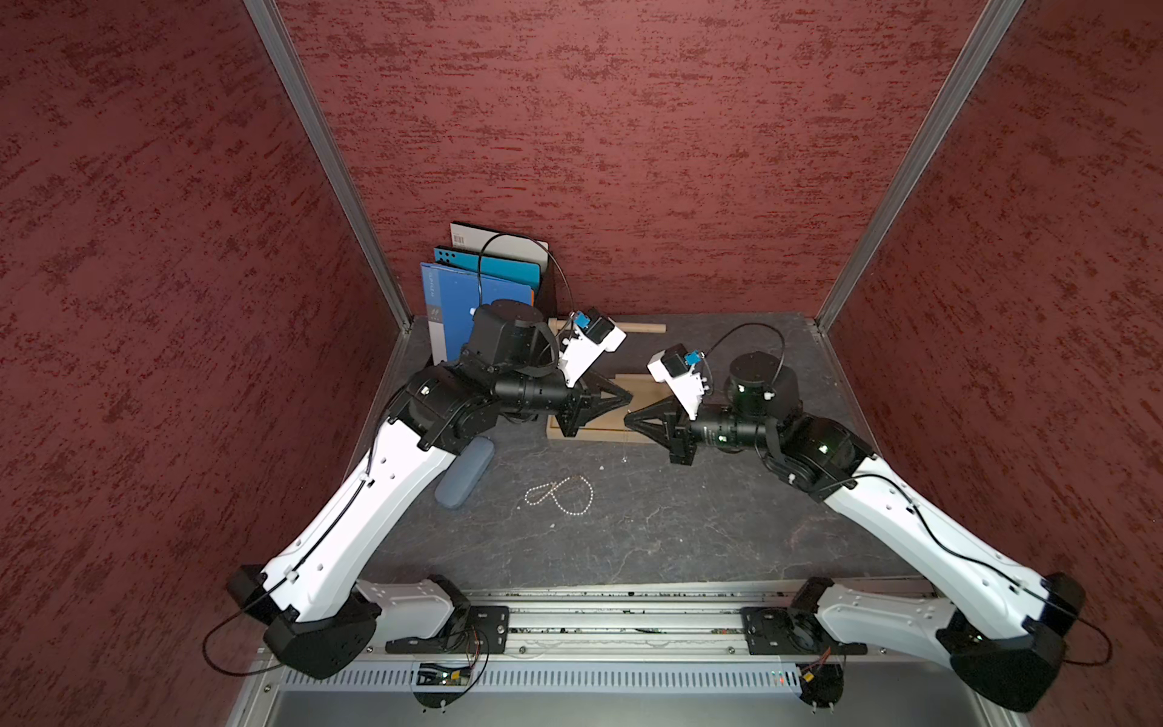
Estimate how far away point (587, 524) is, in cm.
87.5
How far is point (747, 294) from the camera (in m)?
1.205
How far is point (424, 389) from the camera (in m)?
0.429
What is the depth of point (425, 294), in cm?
92.8
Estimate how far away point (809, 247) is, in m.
1.088
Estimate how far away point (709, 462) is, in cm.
96.4
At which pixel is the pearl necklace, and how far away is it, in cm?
(574, 496), 91.2 cm
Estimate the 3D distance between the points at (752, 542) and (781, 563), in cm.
6.2
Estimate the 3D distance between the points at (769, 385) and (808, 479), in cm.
10.8
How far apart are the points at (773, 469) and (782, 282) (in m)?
0.820
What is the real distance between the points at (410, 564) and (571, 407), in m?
0.558
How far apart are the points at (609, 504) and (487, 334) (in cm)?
57.9
